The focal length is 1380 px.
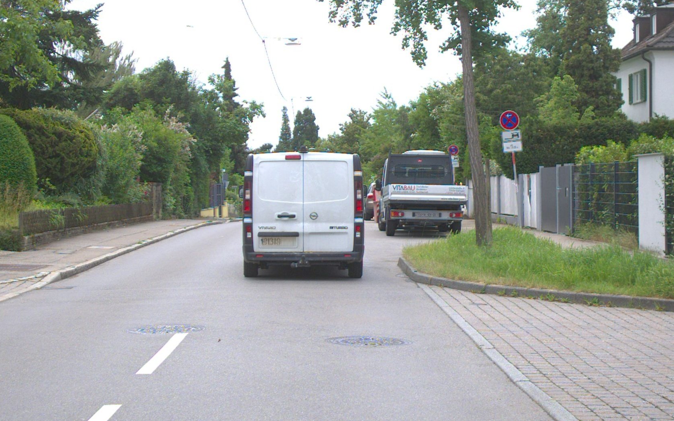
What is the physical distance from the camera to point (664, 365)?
11.7 meters

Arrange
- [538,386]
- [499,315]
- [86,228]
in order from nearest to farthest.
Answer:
1. [538,386]
2. [499,315]
3. [86,228]

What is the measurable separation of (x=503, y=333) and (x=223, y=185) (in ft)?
211

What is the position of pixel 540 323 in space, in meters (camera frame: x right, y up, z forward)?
(2.16, -1.20, 14.70)

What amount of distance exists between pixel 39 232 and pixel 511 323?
1610 cm

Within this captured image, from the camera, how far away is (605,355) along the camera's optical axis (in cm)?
1228

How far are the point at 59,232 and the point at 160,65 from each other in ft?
117

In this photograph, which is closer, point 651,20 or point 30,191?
point 30,191

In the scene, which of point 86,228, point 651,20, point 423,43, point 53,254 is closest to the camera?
point 423,43

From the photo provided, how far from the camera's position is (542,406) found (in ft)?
31.1

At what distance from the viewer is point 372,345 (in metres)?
12.8

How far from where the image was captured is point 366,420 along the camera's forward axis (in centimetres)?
873

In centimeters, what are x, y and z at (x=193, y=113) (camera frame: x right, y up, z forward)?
(-609, 407, 5851)

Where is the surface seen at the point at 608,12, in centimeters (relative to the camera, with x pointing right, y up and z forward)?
(1122, 811, 5724)

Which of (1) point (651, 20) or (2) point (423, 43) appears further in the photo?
(1) point (651, 20)

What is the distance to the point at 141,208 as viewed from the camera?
44539 mm

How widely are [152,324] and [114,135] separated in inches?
1008

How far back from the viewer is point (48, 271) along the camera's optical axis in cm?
2137

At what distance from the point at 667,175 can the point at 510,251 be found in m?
5.38

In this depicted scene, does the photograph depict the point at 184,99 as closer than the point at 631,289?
No

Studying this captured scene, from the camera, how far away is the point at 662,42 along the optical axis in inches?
2221

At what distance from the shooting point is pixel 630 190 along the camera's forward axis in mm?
27390

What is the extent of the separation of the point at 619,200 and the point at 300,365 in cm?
1851
